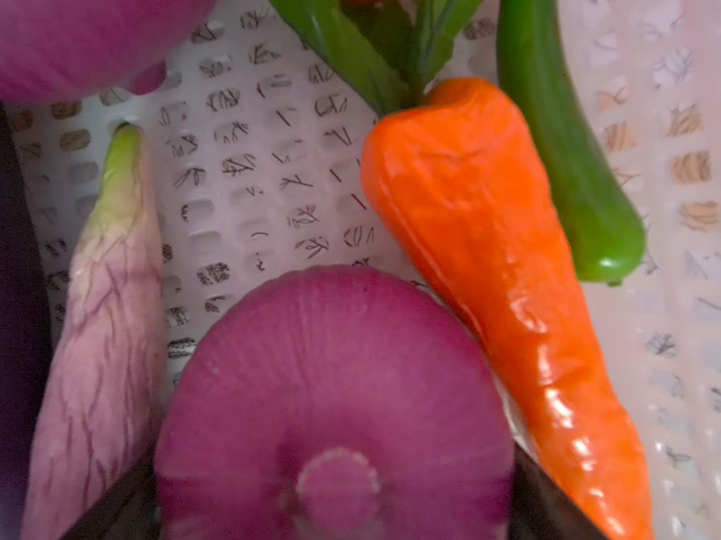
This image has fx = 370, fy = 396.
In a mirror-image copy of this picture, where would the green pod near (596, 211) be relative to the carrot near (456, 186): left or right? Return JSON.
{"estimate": "left"}
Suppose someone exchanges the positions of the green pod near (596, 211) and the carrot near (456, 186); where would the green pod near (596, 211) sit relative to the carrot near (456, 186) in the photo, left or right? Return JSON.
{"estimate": "left"}
